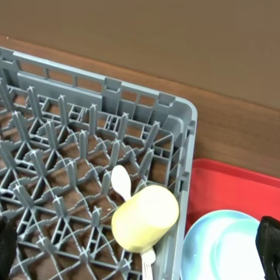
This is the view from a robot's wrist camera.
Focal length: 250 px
Q: What's farther from the viewpoint: the point at (254,144) or the white fork @ (148,263)? Format: JSON
A: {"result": "point at (254,144)"}
Q: what depth is the white spoon @ (119,180) at
Answer in centimetres. Format: JSON
A: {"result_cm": 40.6}
Q: Camera distance of the small yellow cup @ (145,217), in centimetres? Format: JSON
A: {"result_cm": 30.4}
Q: Distance of the point at (232,68) from the lens, in centimetres? Format: JSON
A: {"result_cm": 53.5}
Q: Estimate the distance from the camera to the point at (13,126). Answer in centimetres. Format: JSON
A: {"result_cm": 45.8}
Q: Along the viewing direction, how far away is the point at (241,71), in centimetres? Format: JSON
A: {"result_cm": 53.8}
